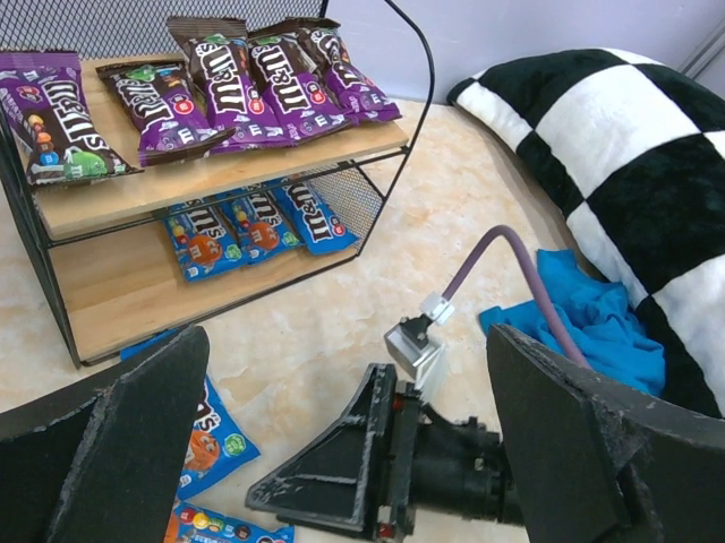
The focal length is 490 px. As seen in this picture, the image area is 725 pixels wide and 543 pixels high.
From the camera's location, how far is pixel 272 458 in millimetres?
395

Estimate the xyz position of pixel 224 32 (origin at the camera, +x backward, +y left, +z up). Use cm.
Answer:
(-38.4, 11.0, 19.0)

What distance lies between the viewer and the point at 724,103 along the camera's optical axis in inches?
25.41

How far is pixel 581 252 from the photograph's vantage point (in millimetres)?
686

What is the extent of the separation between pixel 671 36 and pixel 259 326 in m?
0.864

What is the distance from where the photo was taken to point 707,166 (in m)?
0.565

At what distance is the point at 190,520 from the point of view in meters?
0.330

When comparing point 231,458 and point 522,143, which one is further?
point 522,143

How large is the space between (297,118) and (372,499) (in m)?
0.269

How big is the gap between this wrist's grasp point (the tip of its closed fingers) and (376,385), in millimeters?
177

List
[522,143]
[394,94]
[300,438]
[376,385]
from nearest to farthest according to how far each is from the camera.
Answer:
[376,385] < [300,438] < [522,143] < [394,94]

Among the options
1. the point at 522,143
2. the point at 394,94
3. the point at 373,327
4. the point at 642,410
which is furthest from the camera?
the point at 394,94

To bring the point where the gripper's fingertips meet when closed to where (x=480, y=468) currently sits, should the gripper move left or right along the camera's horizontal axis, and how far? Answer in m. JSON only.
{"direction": "right", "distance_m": 0.077}

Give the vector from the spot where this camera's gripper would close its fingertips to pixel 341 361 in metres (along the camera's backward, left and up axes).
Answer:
(-0.320, 0.016, -0.067)

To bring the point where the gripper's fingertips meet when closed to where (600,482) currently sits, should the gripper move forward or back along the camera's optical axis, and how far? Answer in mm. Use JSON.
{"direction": "back", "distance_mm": 64}

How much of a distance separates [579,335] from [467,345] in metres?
0.121

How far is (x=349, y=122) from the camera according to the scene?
1.266 ft

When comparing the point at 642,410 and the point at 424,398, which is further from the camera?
the point at 424,398

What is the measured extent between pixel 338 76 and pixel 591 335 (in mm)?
374

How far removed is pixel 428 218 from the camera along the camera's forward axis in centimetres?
62.8

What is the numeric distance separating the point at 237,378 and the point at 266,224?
155 millimetres

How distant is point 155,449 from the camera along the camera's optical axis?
108 millimetres

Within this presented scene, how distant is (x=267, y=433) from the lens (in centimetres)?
40.6

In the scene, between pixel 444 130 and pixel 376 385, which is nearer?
pixel 376 385

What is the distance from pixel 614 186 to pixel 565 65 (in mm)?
215

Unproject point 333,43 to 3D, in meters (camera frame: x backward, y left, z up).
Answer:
(-0.423, 0.025, 0.198)

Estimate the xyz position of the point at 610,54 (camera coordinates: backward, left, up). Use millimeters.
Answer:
(-697, -349, 306)
